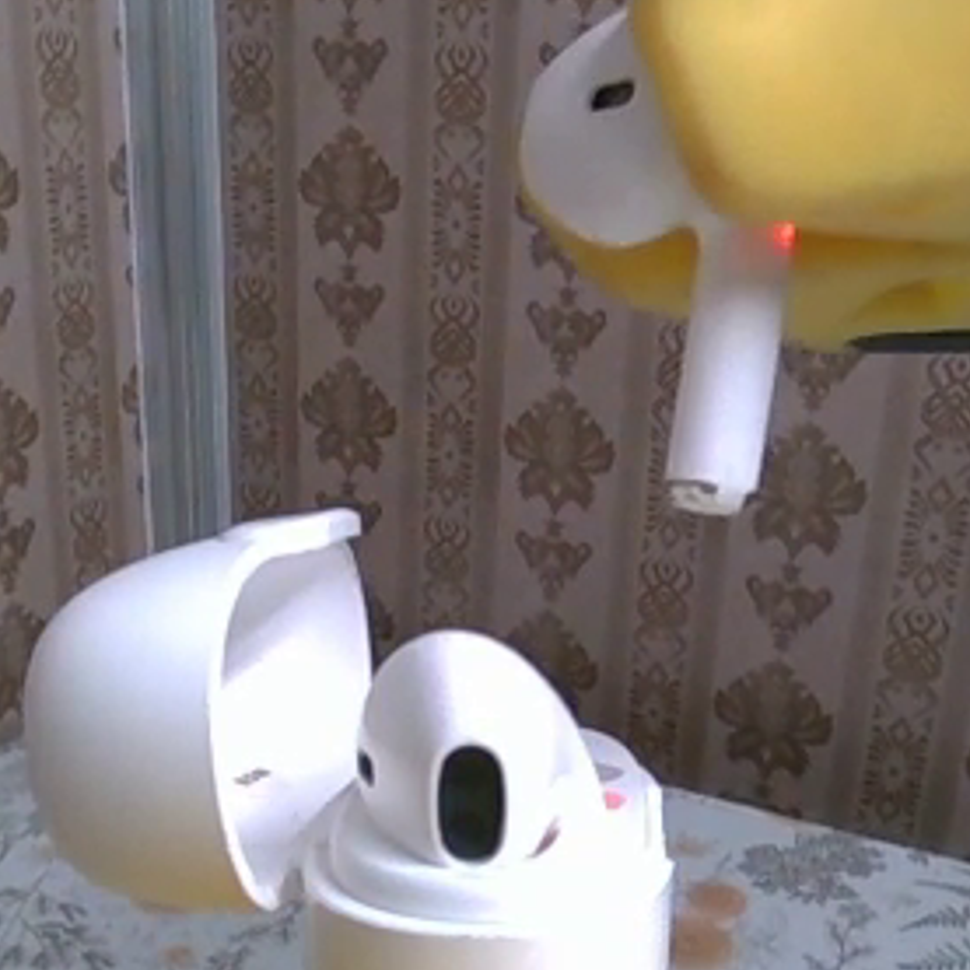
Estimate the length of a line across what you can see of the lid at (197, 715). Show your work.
True size ≈ 2.0 cm
Edges: (197, 544), (197, 908)
Size in the image = 908 - 544 = 364 px
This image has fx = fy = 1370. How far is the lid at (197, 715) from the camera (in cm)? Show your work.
Distance from the camera = focal length * true size / size in the image = 1370 * 2.0 / 364 = 7.5 cm
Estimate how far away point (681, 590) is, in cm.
77.9
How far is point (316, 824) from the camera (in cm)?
8.0
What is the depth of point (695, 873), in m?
0.667
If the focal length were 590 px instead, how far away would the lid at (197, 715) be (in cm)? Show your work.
Distance from the camera = focal length * true size / size in the image = 590 * 2.0 / 364 = 3.2 cm
